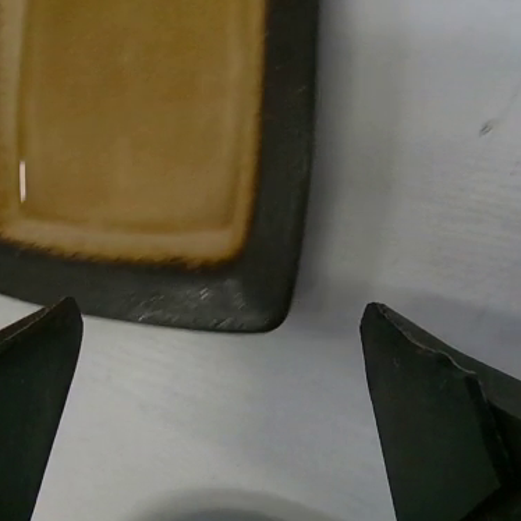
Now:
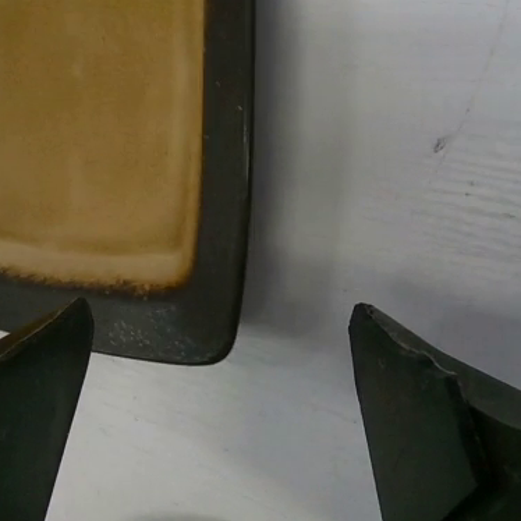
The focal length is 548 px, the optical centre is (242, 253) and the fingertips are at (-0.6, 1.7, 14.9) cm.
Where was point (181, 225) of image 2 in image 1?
[232, 204]
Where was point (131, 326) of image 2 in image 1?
[179, 299]
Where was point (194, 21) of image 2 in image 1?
[250, 12]
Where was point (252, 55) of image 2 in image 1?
[314, 40]
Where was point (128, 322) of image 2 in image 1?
[176, 296]
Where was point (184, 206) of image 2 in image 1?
[235, 186]
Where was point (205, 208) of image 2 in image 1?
[261, 185]
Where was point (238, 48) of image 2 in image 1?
[301, 34]
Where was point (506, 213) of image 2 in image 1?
out of view
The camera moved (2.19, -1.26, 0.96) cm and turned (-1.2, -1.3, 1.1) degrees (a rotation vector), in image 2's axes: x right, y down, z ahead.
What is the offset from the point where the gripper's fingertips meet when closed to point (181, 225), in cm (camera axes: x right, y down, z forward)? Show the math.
Match in image 1: (232, 204)
Lens distortion: small
With the camera's turn undone = (232, 204) rotated by (1.2, 1.3, -1.1) degrees = (243, 192)
Parallax in x = 243 - 181 = 62 px
Pixels from centre = 243 - 242 = 1 px
Depth = (focal length * move right - pixels from centre * move ahead) / parallax = (548 * 2.19 - 1 * 0.96) / 62 = (1200.12 - 0.96) / 62 = 1199.16 / 62 = 19.3 cm
Right of the camera = (x - centre x) * depth / focal length = (181 - 242) * 19.3 / 548 = -2.1 cm
Down from the camera = (y - centre y) * depth / focal length = (225 - 253) * 19.3 / 548 = -1.0 cm
Offset = (right, down, depth) - fingertips = (-2.1, -1.0, 19.3) - (-0.6, 1.7, 14.9) = (-1.5, -2.7, 4.4) cm
Is that point where the fingertips would close? no
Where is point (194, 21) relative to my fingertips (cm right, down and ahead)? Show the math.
Match in image 1: (250, 12)
Lens distortion: small
With the camera's turn undone = (250, 12) rotated by (1.2, 1.3, -1.1) degrees = (258, -2)
Parallax in x = 258 - 194 = 64 px
Pixels from centre = 258 - 242 = 16 px
Depth = (focal length * move right - pixels from centre * move ahead) / parallax = (548 * 2.19 - 16 * 0.96) / 64 = (1200.12 - 15.36) / 64 = 1184.76 / 64 = 18.5 cm
Right of the camera = (x - centre x) * depth / focal length = (194 - 242) * 18.5 / 548 = -1.6 cm
Down from the camera = (y - centre y) * depth / focal length = (21 - 253) * 18.5 / 548 = -7.8 cm
Offset = (right, down, depth) - fingertips = (-1.6, -7.8, 18.5) - (-0.6, 1.7, 14.9) = (-1.0, -9.5, 3.6) cm
Is that point where the fingertips would close? no
